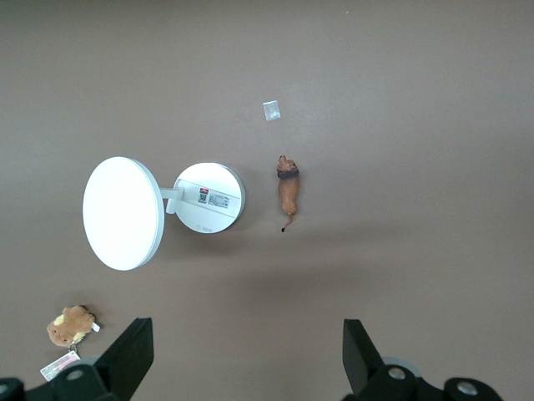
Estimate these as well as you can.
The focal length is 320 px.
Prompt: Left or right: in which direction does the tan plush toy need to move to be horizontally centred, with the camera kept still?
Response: right

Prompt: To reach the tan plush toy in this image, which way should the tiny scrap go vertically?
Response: down

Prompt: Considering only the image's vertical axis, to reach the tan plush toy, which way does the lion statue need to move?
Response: down

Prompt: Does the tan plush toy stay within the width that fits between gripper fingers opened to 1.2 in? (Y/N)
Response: N

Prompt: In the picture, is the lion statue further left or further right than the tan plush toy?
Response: right

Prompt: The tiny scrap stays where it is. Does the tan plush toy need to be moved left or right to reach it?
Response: right

